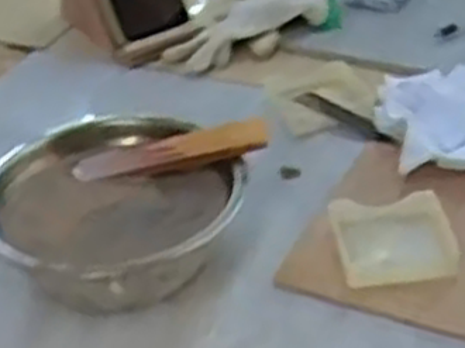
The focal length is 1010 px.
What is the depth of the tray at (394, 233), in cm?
67.8
